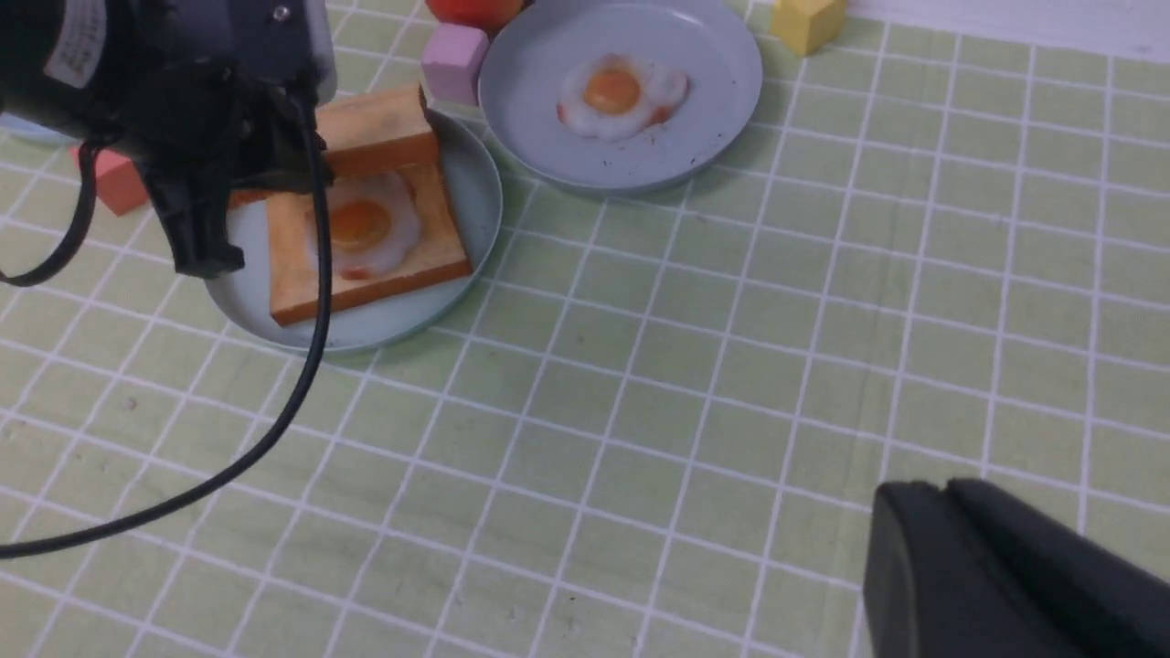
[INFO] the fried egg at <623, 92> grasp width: 8 cm
